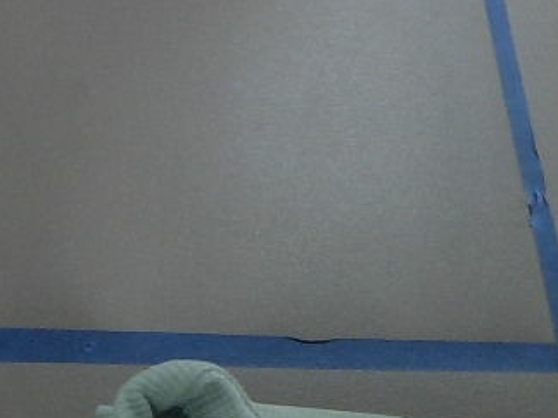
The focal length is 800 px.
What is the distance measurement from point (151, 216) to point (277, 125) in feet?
0.196

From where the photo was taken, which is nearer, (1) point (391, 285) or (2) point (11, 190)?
(2) point (11, 190)

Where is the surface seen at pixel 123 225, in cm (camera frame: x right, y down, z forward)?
(-5.0, 0.5, 25.9)

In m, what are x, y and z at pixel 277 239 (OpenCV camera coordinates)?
(-0.001, 0.010, 0.274)

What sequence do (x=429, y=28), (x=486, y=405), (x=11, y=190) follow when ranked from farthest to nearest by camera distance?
(x=429, y=28), (x=486, y=405), (x=11, y=190)

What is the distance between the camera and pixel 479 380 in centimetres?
27.6

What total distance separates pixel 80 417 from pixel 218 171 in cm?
9.2

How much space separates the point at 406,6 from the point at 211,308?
0.155 metres

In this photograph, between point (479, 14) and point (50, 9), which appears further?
point (479, 14)

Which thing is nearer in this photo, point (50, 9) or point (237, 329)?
point (237, 329)

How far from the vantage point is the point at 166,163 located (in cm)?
27.2

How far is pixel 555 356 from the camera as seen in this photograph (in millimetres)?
288

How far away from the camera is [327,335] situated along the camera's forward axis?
266mm

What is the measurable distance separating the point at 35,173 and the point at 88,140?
0.021m

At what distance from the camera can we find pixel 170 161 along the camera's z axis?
0.272 m

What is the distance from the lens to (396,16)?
327 millimetres

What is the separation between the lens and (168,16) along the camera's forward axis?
0.295 meters

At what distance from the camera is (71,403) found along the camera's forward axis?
0.762 feet

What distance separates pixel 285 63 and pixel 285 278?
85 mm

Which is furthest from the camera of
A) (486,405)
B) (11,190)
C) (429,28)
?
(429,28)

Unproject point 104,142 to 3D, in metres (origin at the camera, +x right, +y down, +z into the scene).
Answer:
(-0.059, -0.022, 0.268)

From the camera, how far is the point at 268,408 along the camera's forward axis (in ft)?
0.783

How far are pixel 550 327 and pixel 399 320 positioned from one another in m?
0.057
